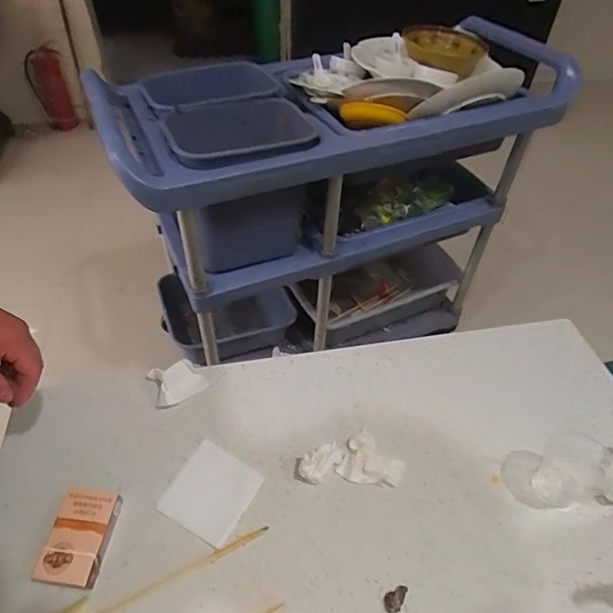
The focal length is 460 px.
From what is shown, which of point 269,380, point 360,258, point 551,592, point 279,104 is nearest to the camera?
point 551,592

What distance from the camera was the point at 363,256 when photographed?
1.129m

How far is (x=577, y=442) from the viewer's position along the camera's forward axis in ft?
1.891

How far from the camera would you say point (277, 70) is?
1.022 metres

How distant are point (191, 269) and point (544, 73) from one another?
2.827 feet

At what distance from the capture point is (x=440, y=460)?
56.2 centimetres

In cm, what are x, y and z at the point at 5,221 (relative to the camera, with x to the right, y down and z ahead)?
(-132.2, -37.3, 195.9)

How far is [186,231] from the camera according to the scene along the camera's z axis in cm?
82.9

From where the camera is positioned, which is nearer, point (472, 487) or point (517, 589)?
point (517, 589)

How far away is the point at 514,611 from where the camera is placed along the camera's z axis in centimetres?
45.8

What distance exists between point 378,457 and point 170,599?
269 mm

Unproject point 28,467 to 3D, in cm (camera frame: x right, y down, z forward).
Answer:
(-33.3, 19.3, 53.5)

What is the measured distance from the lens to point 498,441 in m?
0.580

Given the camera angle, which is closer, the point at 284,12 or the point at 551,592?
the point at 551,592

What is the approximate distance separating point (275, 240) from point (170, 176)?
0.306 m

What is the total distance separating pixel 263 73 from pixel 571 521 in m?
0.965

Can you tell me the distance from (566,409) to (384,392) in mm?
231

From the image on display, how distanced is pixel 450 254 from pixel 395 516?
1.065m

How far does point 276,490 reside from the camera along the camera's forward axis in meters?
0.528

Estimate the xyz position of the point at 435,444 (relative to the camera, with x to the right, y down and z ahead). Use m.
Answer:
(0.158, 0.169, 0.575)

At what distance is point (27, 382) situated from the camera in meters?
0.466

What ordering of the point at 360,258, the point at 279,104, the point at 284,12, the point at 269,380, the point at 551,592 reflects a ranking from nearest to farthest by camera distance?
the point at 551,592, the point at 269,380, the point at 279,104, the point at 360,258, the point at 284,12

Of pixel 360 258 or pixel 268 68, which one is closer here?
pixel 268 68
